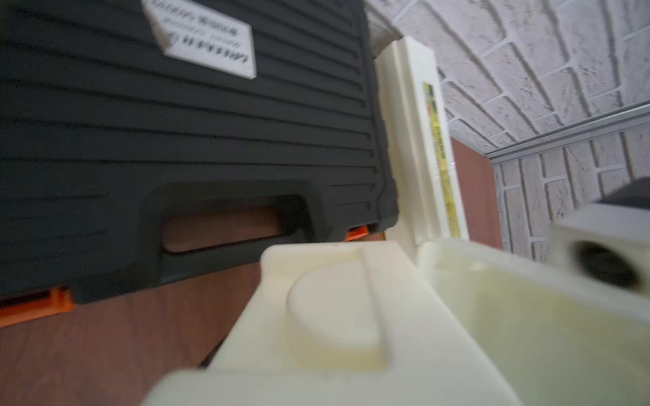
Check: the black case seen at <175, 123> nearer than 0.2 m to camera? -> yes
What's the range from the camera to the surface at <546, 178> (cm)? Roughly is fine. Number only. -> 61
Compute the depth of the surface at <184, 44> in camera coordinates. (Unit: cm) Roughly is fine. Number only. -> 15
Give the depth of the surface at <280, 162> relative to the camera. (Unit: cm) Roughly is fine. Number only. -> 18
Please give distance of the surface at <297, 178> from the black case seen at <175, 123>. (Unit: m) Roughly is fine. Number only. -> 0.09
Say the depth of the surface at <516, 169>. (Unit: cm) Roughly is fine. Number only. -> 66
